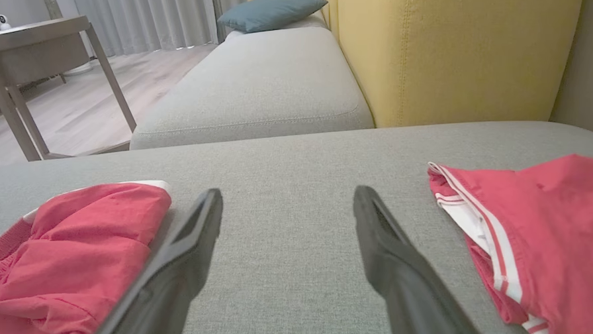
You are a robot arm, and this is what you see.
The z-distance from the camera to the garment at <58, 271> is 25cm.
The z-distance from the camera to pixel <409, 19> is 55cm.
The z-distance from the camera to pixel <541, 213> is 27cm.
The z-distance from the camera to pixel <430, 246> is 29cm.
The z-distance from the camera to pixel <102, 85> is 257cm.
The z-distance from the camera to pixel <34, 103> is 237cm.
